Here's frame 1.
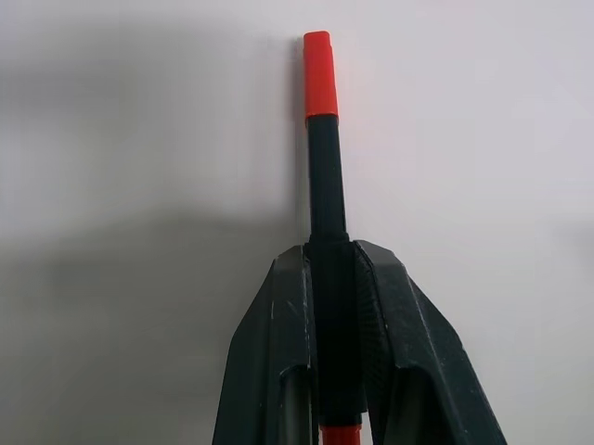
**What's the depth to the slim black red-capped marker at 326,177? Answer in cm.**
10.2 cm

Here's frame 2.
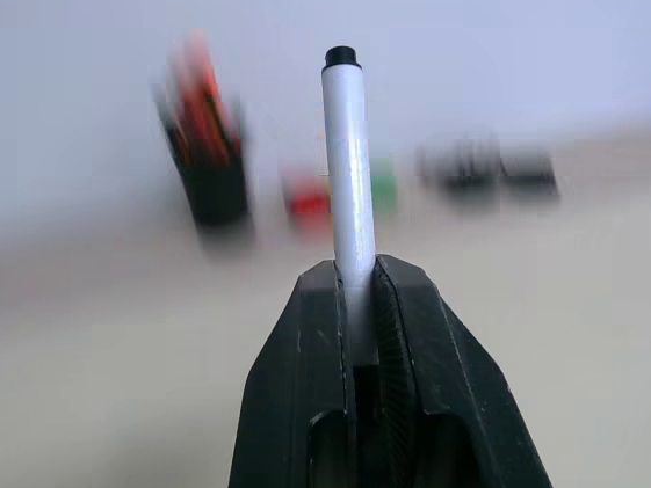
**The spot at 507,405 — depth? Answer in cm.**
6.1 cm

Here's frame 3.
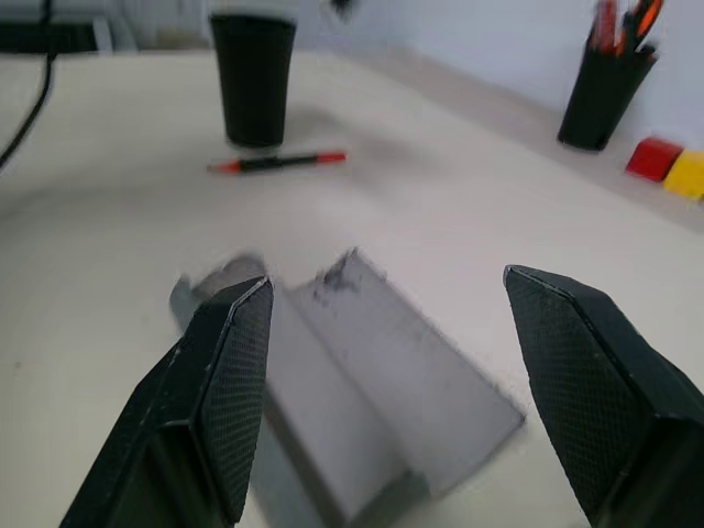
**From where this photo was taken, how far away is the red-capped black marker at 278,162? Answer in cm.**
41.7 cm

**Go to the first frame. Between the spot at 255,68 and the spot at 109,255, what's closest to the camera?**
the spot at 109,255

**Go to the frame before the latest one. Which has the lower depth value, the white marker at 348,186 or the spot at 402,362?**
the spot at 402,362

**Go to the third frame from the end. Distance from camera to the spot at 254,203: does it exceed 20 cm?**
no

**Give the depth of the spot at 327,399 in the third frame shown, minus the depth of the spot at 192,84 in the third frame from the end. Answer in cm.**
9.1 cm

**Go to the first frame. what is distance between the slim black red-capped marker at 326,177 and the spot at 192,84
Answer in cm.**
5.6 cm

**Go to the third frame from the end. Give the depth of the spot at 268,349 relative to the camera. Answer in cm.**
6.2 cm

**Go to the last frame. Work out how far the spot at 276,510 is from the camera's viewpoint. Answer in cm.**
16.7 cm

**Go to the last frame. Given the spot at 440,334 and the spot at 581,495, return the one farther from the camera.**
the spot at 440,334

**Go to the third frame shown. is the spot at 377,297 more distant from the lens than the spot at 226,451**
yes

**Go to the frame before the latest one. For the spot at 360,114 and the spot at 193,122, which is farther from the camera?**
the spot at 193,122

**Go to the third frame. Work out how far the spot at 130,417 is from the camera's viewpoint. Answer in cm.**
6.0 cm

